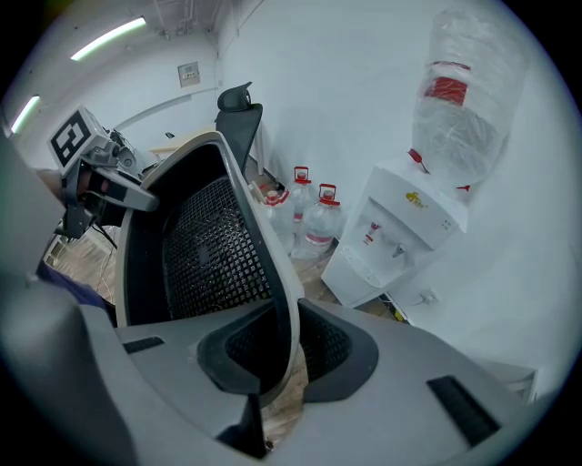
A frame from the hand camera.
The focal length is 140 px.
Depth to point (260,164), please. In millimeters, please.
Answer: 1772
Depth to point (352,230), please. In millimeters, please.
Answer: 537
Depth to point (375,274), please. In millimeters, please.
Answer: 511
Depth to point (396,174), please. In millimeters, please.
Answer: 293
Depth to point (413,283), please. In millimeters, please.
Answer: 593
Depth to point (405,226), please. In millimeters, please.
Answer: 325
